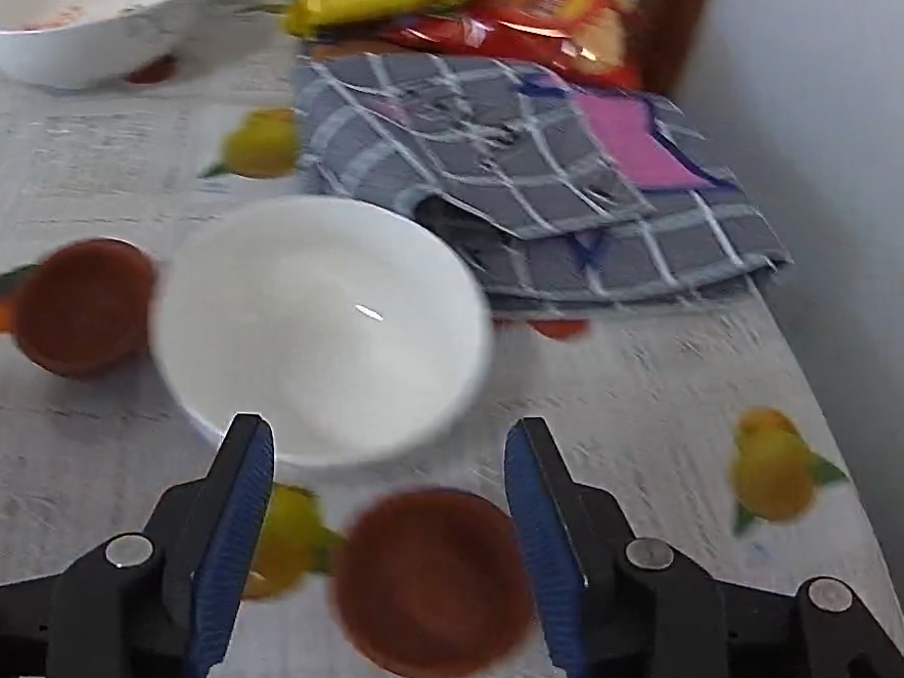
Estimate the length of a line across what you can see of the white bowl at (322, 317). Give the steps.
Real span ≈ 12.2 cm
Opposite edges: (151, 332), (490, 332)
Span in the image = 490 - 151 = 339 px
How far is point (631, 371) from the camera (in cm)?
29.6
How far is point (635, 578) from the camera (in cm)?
6.9
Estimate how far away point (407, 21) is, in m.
0.46
